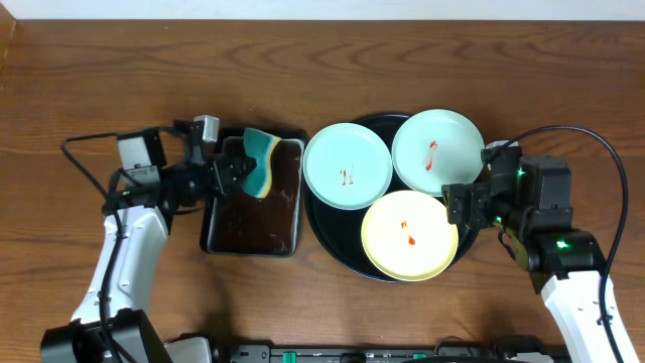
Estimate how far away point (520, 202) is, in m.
0.605
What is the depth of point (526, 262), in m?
0.550
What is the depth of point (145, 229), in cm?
54.6
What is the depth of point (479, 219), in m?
0.701
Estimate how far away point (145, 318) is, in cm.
43.5
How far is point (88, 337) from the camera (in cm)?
44.0
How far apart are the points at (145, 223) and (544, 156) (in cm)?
51.8
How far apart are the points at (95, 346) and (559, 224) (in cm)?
54.7
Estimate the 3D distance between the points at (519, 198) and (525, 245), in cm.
7.5
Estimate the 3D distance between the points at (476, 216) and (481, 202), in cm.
2.3
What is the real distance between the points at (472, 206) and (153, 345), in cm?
47.6
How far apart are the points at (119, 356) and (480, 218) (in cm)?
52.1
